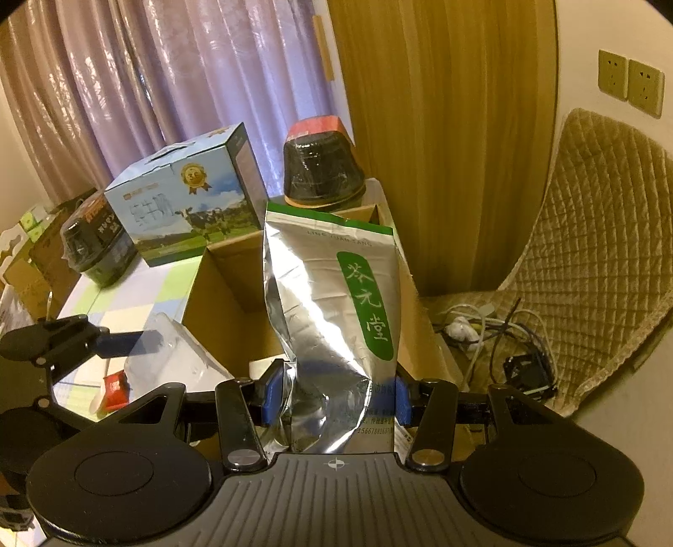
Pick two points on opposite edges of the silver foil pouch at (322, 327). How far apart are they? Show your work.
Actual size ≈ 5.1 cm
Edges: (274, 328), (399, 326)
Size in pixels = √((399 - 274)² + (328 - 326)²) = 125 px
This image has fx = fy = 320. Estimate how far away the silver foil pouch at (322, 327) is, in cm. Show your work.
Distance = focal length · actual size / size in pixels = 320 · 5.1 / 125 = 13.1 cm
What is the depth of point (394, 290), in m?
0.134
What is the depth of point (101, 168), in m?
1.239
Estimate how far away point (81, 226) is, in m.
0.479
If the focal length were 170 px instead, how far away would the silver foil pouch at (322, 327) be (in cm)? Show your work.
Distance = focal length · actual size / size in pixels = 170 · 5.1 / 125 = 6.9 cm
